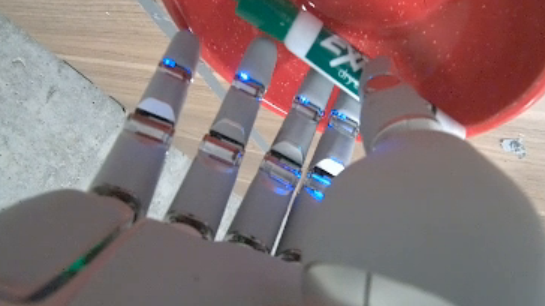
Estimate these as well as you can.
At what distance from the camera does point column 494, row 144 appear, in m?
0.251 m.

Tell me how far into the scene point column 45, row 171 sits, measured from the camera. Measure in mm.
441 mm.

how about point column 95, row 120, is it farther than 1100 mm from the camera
No.

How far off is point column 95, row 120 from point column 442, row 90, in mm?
463 mm.

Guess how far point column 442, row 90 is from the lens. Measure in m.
0.166 m.

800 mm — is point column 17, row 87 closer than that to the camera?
Yes.

